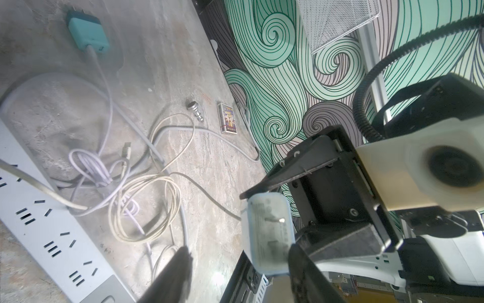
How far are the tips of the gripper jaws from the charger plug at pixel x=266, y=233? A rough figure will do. Around 2 cm to the charger plug at pixel x=266, y=233.
